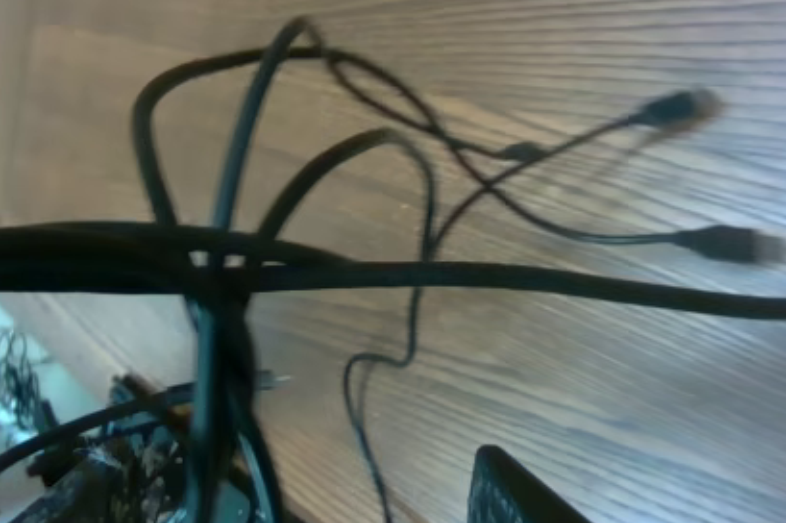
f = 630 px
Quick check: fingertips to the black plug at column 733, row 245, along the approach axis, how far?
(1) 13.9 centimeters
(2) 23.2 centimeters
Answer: (2) 23.2 centimeters
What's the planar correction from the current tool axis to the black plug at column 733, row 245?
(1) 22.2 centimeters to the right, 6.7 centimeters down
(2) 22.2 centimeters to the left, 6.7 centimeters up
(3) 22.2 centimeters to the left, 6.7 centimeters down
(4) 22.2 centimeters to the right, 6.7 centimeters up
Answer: (1) 22.2 centimeters to the right, 6.7 centimeters down
